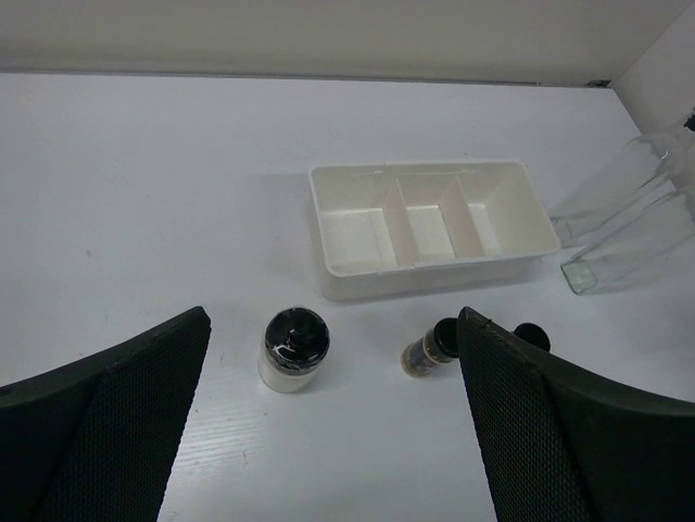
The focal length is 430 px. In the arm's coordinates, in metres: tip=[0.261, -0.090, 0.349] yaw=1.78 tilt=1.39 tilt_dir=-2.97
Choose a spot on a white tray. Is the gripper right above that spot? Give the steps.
White tray: pixel (399, 227)
Spot straight below the gripper: (265, 434)
Offset right in the image ≈ 0.140 m
Offset up in the image ≈ 0.247 m
Image right, in the arm's axes = (cos(yaw), sin(yaw)) = (cos(1.78), sin(1.78)) = (-0.208, 0.978)
Image up, in the arm's axes = (-sin(yaw), cos(yaw)) = (-0.978, -0.208)
Move = offset right * image right + offset up * image up = 0.140 * (-0.208, 0.978) + 0.247 * (-0.978, -0.208) = (-0.271, 0.086) m
Target = tip + move = (0.261, -0.090) + (-0.271, 0.086) = (-0.010, -0.004) m
Distance to move = sqrt((-0.271)^2 + 0.086^2) = 0.284 m
Lined up (within 0.02 m)? 0.284 >= 0.02, so no
